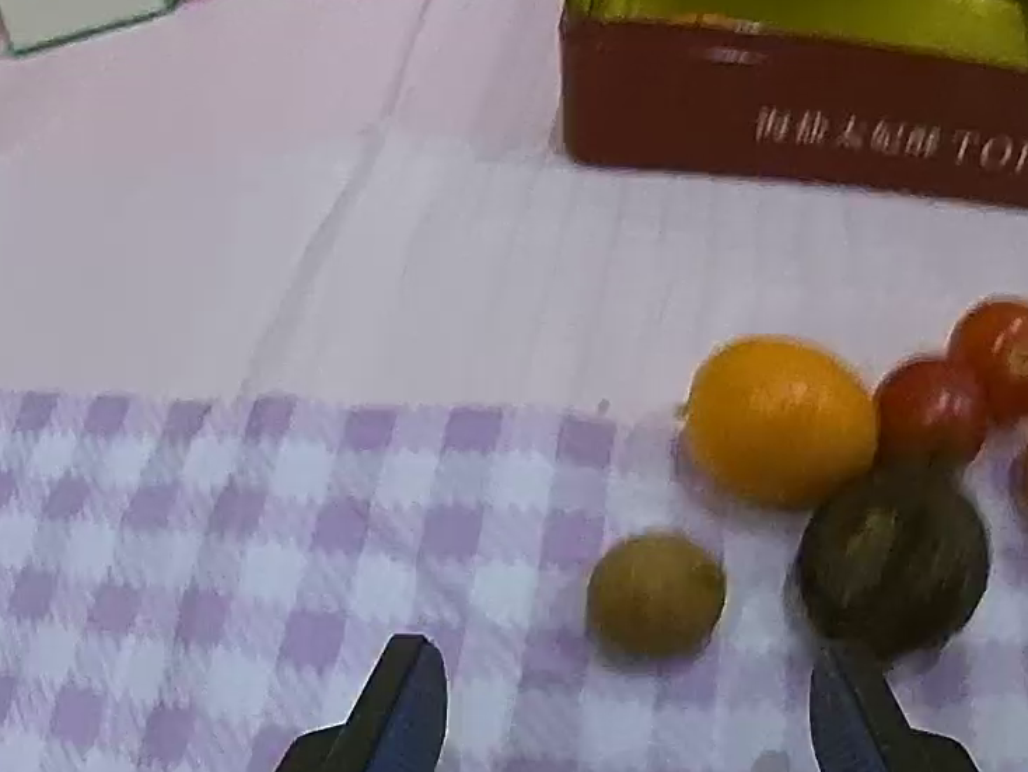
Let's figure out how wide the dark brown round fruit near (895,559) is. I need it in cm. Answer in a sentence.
The dark brown round fruit near (895,559) is approximately 3.7 centimeters in width.

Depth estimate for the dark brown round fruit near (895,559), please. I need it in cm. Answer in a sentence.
The image puts the dark brown round fruit near (895,559) at a depth of 15.0 centimeters.

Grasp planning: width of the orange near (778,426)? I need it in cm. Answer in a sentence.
The real width of the orange near (778,426) is roughly 3.9 centimeters.

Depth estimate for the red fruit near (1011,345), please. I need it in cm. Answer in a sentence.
From the lens, the red fruit near (1011,345) is about 18.1 centimeters away.

